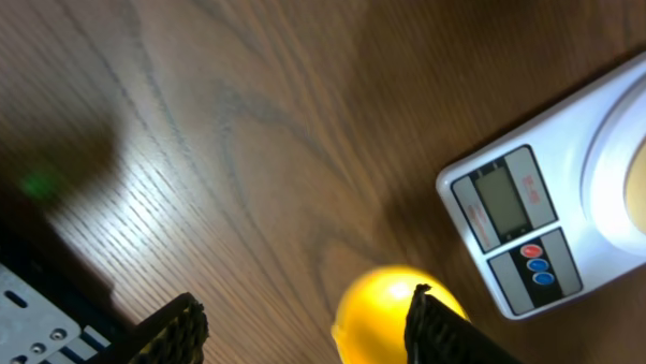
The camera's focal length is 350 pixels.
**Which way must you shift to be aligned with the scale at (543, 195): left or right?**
That's right.

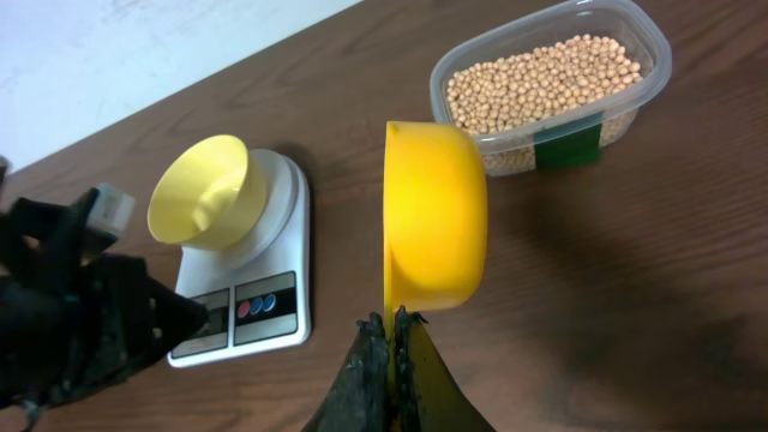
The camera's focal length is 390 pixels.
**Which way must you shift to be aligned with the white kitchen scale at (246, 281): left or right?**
That's left.

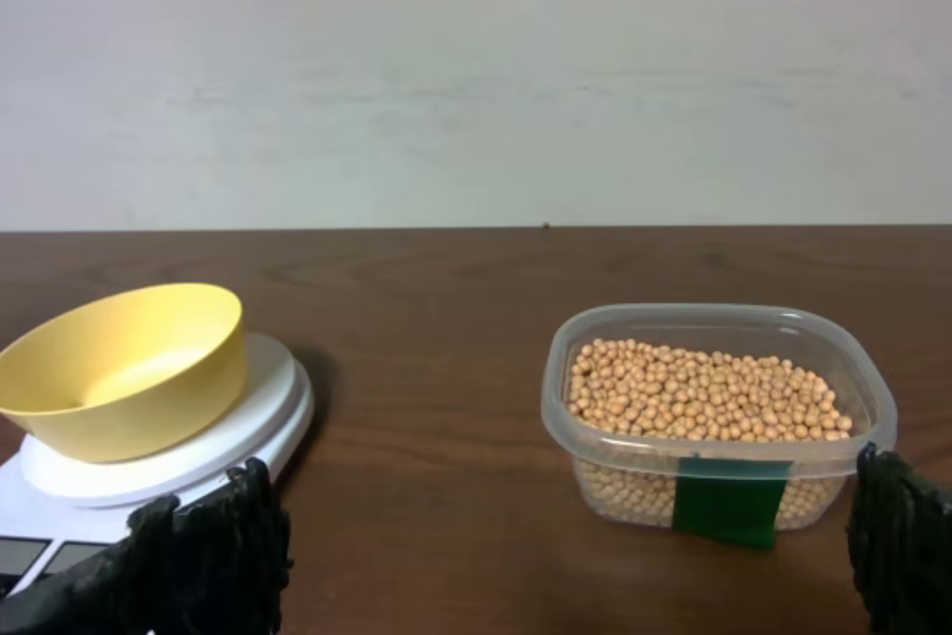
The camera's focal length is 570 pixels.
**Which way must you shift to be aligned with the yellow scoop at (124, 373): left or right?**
That's left.

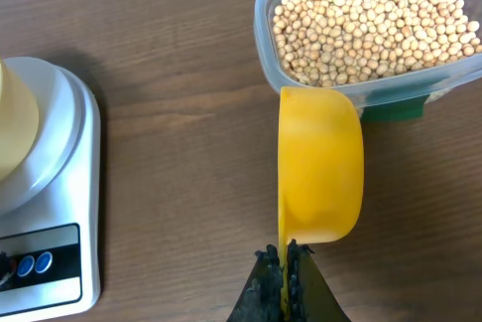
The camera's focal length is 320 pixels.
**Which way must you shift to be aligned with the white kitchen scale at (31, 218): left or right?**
That's left.

